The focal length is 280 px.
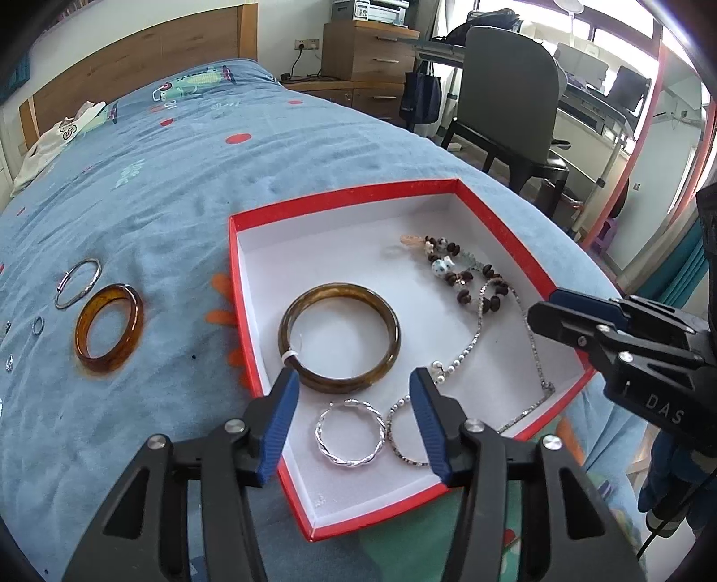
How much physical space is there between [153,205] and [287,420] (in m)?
0.299

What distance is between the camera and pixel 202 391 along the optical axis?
13.6 cm

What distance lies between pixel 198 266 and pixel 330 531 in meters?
0.199

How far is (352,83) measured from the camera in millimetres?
1236

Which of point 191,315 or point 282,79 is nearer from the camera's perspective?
point 191,315

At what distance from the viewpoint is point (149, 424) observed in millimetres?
118

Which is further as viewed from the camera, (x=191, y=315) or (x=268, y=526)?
(x=191, y=315)

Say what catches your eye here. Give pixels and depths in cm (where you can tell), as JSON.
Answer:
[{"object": "red box", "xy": [345, 197], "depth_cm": 20.7}, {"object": "silver chain necklace", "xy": [533, 354]}, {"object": "dark brown bangle", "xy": [339, 344]}, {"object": "amber bangle", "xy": [110, 329]}, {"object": "grey chair", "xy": [511, 99], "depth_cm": 61.3}, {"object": "thin silver bangle", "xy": [79, 283]}]

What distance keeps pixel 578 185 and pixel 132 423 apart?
5.447 feet

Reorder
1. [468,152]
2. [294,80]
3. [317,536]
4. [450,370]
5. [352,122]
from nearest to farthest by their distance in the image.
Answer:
[317,536]
[450,370]
[352,122]
[294,80]
[468,152]

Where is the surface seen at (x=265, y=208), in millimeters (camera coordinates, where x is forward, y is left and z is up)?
(186, 66, 68)

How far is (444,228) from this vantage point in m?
0.235

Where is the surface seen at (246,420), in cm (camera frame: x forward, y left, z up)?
(7.9, 3.5, -3.9)

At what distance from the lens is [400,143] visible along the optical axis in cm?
36.6

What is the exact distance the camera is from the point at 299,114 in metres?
0.462

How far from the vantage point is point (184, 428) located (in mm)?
122

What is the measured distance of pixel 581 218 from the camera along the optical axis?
3.253ft

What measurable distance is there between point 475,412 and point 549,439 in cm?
9.2
